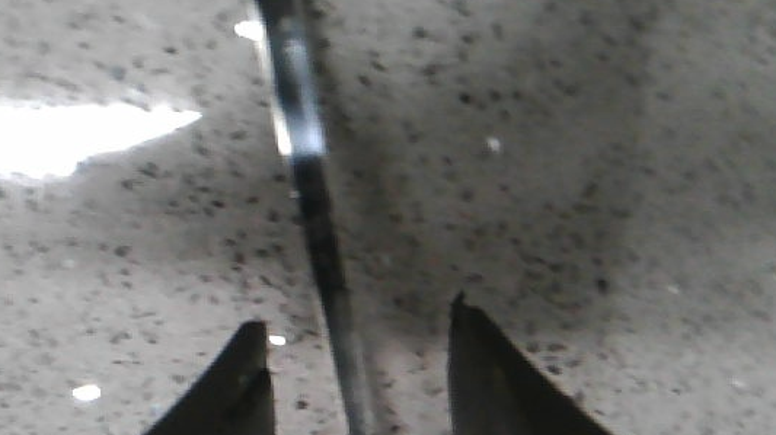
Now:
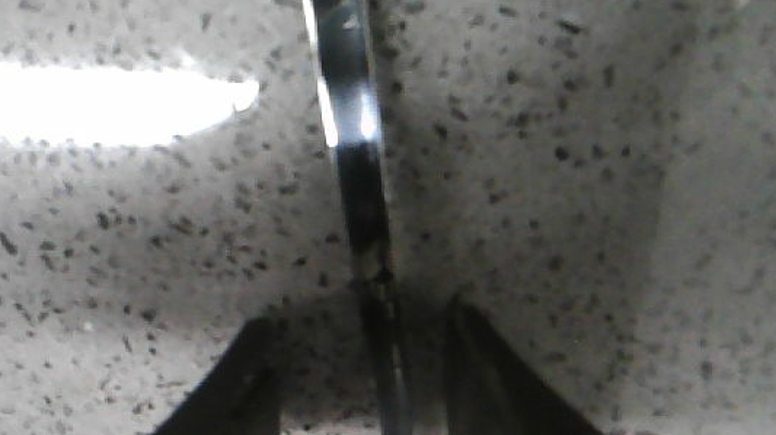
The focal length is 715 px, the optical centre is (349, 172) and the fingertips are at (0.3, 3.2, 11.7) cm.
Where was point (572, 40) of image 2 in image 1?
[466, 0]
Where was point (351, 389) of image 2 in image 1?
[301, 314]
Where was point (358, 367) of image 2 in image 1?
[305, 294]
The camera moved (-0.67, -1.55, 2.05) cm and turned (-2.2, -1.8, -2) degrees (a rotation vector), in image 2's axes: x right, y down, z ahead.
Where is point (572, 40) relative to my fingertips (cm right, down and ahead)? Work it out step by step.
Match in image 1: (466, 0)
Lens distortion: small
Corrected for the turn = (466, 0) rotated by (2.2, 1.8, 2) degrees = (497, -26)
Disparity in x = 497 - 572 = -75 px
Pixels from centre = 497 - 349 = 148 px
Depth = (focal length × move right - pixels from centre × move ahead) / disparity = (715 × (-0.67) - 148 × 2.05) / (-75) = (-479.05 - 303.4) / (-75) = -782.45 / (-75) = 10.4 cm
Right of the camera = (x - centre x) × depth / focal length = (572 - 349) × 10.4 / 715 = 3.2 cm
Down from the camera = (y - centre y) × depth / focal length = (40 - 172) × 10.4 / 715 = -1.9 cm
Offset = (right, down, depth) - fingertips = (3.2, -1.9, 10.4) - (0.3, 3.2, 11.7) = (2.9, -5.1, -1.3) cm
If I closed now, would that point be between the fingertips? no
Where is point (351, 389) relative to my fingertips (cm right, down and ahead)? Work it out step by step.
Match in image 1: (301, 314)
Lens distortion: small
Corrected for the turn = (301, 314) rotated by (2.2, 1.8, 2) degrees = (319, 284)
Disparity in y = 284 - 389 = -105 px
Pixels from centre = 284 - 172 = 112 px
Depth = (focal length × move down - pixels from centre × move ahead) / disparity = (715 × (-1.55) - 112 × 2.05) / (-105) = (-1108.25 - 229.6) / (-105) = -1337.85 / (-105) = 12.7 cm
Right of the camera = (x - centre x) × depth / focal length = (351 - 349) × 12.7 / 715 = 0.0 cm
Down from the camera = (y - centre y) × depth / focal length = (389 - 172) × 12.7 / 715 = 3.9 cm
Offset = (right, down, depth) - fingertips = (0.0, 3.9, 12.7) - (0.3, 3.2, 11.7) = (-0.3, 0.7, 1.0) cm
If I closed now, would that point be between the fingertips? maybe
